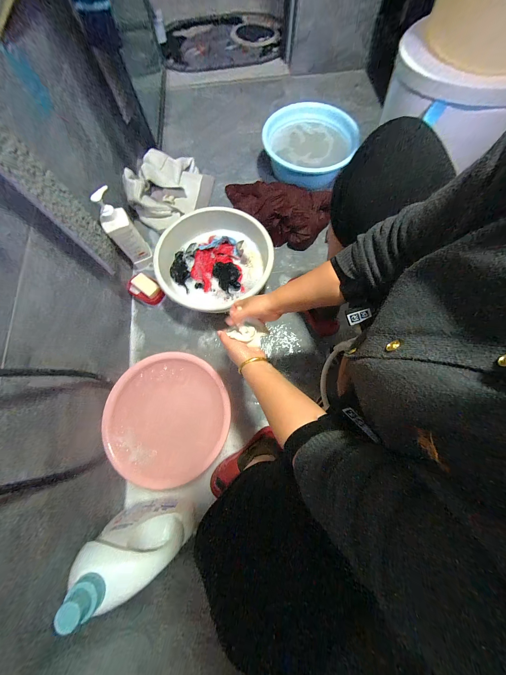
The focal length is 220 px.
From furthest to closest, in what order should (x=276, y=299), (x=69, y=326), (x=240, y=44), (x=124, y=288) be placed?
(x=240, y=44), (x=124, y=288), (x=69, y=326), (x=276, y=299)

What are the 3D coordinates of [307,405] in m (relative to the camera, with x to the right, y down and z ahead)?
(0.084, 0.104, 0.332)

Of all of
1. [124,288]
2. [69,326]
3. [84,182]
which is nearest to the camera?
[69,326]

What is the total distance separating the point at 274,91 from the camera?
3.987ft

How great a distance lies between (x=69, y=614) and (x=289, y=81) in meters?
2.109

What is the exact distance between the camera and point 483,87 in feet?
1.680

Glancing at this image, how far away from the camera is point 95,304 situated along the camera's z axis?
64.7 centimetres

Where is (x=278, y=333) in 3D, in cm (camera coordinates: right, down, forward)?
(8.9, -1.4, 77.6)

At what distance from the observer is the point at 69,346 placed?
0.527 m

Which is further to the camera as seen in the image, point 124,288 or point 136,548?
point 124,288

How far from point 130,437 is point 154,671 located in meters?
0.406

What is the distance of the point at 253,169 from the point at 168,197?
0.420 meters

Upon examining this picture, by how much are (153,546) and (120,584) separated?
0.076 metres

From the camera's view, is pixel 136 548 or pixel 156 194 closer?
pixel 136 548

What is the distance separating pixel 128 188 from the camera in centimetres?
83.0

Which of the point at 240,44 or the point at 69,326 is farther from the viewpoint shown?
the point at 240,44

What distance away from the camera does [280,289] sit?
430 mm

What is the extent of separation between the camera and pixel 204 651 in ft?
1.165

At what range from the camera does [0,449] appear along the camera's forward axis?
14.25 inches

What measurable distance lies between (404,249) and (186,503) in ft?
2.606

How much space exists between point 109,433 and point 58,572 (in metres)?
0.265

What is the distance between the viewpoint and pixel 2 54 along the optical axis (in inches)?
17.77

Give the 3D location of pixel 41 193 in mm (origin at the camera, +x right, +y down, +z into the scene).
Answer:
(-425, -290, 438)
